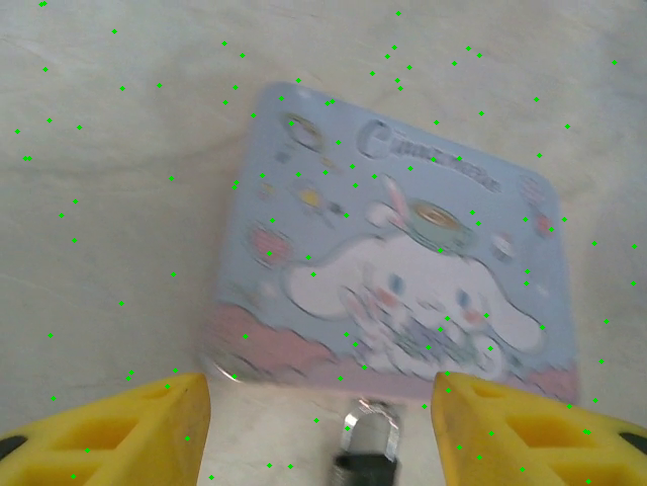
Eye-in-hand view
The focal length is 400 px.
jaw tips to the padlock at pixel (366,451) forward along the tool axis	3 inches
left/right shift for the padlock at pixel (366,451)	right 1 inch
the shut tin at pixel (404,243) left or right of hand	right
